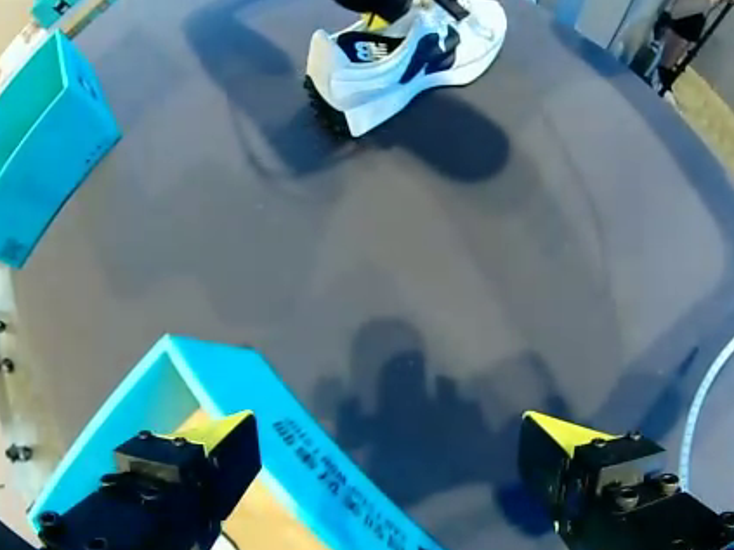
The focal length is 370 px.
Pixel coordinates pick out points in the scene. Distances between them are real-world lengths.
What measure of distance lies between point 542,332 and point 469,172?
18.1cm

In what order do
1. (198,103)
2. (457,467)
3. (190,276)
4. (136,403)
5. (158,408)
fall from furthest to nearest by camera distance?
(198,103), (190,276), (457,467), (158,408), (136,403)

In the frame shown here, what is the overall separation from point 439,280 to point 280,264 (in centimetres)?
15.8

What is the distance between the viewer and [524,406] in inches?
11.91

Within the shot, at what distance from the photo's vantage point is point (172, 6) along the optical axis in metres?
0.547

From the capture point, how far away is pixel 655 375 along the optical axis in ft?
0.950

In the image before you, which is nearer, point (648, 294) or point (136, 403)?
point (136, 403)

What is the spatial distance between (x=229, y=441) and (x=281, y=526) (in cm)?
28.7

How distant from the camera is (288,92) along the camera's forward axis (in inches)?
16.64

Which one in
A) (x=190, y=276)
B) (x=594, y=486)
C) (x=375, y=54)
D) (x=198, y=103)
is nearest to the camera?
(x=594, y=486)

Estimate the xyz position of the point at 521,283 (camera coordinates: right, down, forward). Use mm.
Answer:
(149, 8, 332)

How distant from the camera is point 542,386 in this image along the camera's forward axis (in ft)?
1.001

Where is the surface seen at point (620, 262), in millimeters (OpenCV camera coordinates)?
(269, -14, 325)

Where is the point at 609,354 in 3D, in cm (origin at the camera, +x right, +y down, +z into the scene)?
(24.2, 8.0, 30.3)

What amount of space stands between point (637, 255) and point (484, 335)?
203 mm

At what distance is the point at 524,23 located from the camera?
42.5 cm

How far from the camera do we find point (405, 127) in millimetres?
390

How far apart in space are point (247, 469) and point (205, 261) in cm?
31.8

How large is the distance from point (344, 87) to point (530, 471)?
13.43 inches

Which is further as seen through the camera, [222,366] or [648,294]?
[648,294]

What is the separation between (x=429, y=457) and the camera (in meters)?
0.301

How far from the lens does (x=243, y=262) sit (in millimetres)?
368

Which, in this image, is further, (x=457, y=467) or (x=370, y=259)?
(x=370, y=259)
